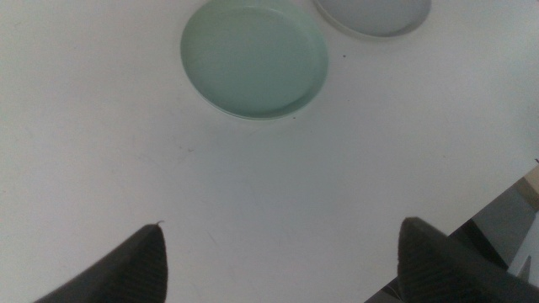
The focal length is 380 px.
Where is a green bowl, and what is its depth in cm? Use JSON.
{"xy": [253, 56], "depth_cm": 48.6}
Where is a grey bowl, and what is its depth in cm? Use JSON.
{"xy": [375, 13], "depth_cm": 54.5}
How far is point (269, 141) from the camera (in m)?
0.45
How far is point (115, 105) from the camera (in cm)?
43.5
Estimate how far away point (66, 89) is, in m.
0.43
